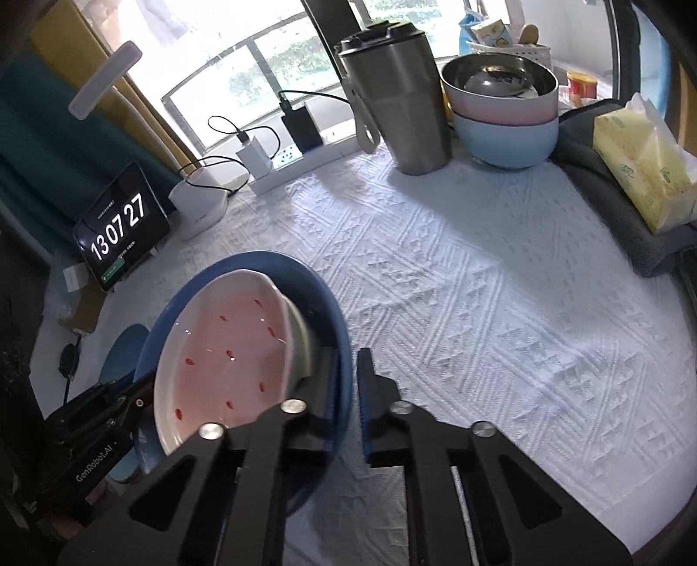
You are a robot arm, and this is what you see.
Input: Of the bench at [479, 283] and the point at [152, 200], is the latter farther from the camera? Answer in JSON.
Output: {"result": true}
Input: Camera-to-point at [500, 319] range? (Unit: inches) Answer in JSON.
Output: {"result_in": 6.2}
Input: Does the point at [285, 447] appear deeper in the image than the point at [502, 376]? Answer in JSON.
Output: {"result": false}
